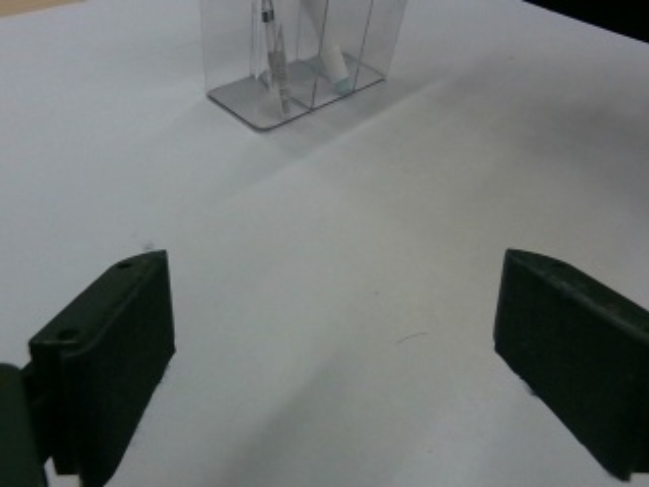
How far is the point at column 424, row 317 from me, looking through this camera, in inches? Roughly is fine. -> 7 inches
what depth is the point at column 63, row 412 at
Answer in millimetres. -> 61 millimetres
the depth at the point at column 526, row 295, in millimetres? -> 89 millimetres
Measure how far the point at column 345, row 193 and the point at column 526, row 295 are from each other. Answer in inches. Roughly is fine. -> 6 inches
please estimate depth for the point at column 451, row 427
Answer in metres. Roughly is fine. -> 0.16 metres
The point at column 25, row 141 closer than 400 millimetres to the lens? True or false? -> true
